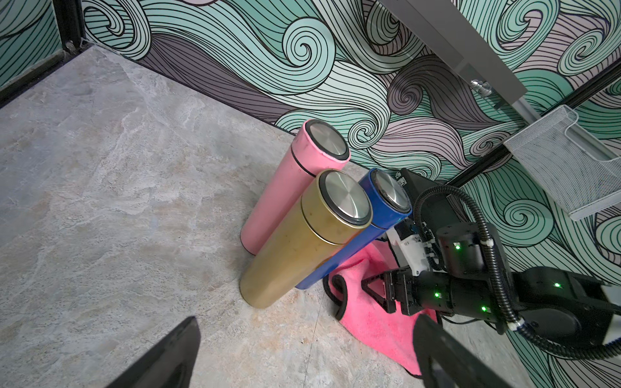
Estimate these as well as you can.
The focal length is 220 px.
In the tool frame, what's the up/down move from the current aim to the pink cloth at pixel column 382, row 330? (in centimeters) Answer in JSON. Positive means down.
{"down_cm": 29.2}

Whether the pink cloth at pixel column 382, row 330 is to the gripper's right. Answer in JSON.
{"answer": true}

Q: lateral offset of the gold tumbler at pixel column 331, row 213 from the end effector's fingertips. (in centimeters) Answer in JSON. Positive means right.
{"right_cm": 2.0}

